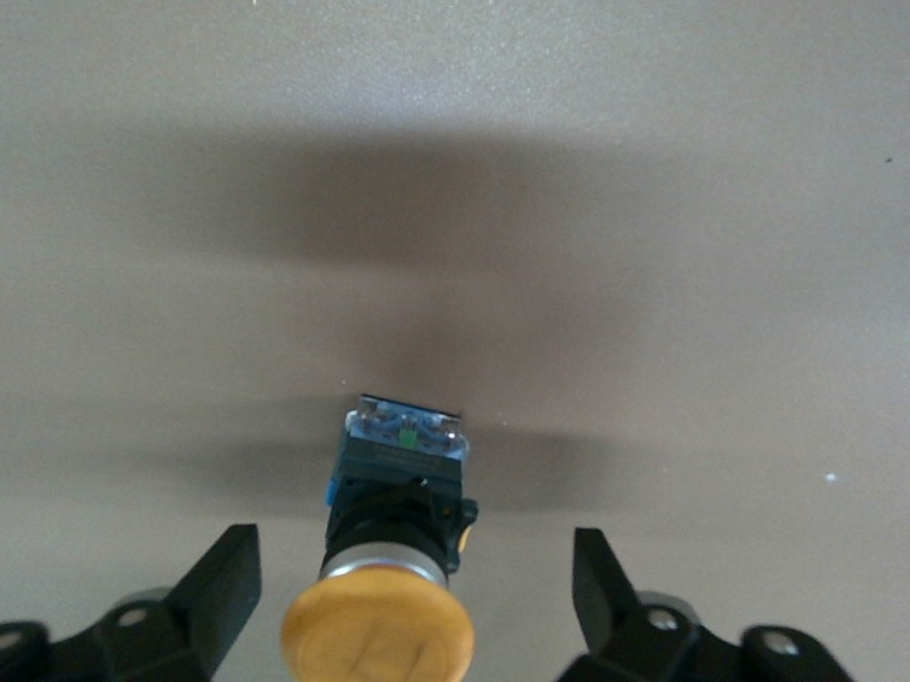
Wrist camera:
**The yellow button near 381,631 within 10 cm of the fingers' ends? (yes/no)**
yes

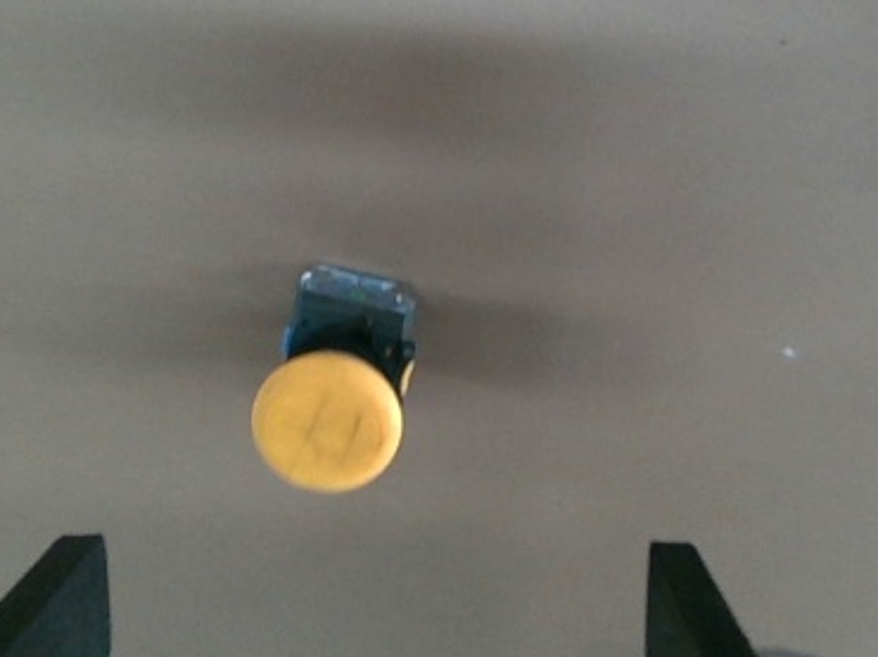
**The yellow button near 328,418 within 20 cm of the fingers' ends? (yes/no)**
yes

